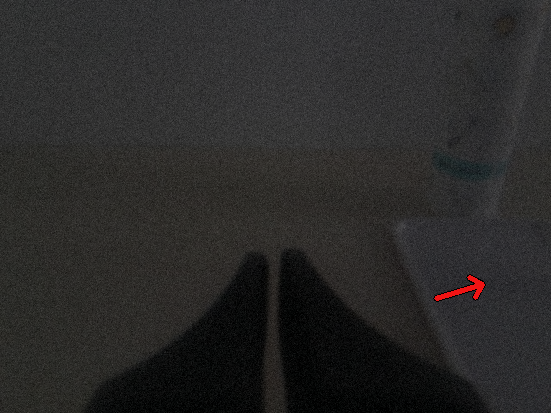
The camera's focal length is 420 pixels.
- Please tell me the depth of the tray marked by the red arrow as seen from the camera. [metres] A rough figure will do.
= 0.41
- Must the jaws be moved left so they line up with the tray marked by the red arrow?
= No.
